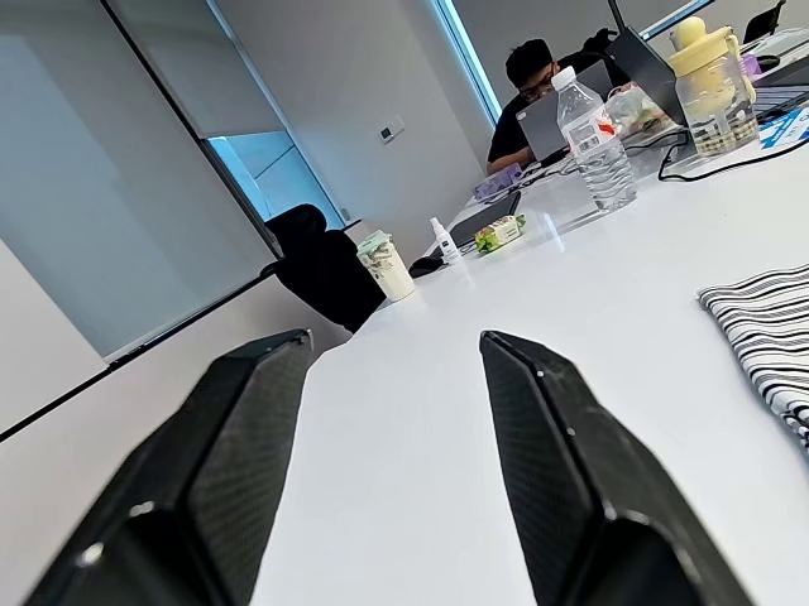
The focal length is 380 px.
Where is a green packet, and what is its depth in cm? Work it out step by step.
Pixel: (507, 227)
Edge pixels: (476, 245), (525, 221)
Size in pixels = sqrt((525 - 476)^2 + (245 - 221)^2) = 55 px
Physical size: about 11.4 cm
Depth = focal length * physical size / size in pixels = 380 * 11.4 / 55 = 78.8 cm
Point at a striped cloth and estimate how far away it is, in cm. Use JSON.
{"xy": [762, 312], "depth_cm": 26.8}
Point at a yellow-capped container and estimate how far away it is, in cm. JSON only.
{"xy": [714, 91], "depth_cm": 55.2}
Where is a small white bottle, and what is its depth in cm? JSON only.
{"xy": [450, 251], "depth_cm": 92.3}
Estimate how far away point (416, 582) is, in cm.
24.4
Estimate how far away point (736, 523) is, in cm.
17.6
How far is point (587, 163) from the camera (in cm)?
61.1
